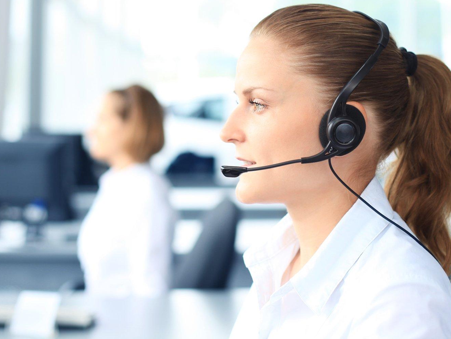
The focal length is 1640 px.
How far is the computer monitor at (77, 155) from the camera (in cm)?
425.2
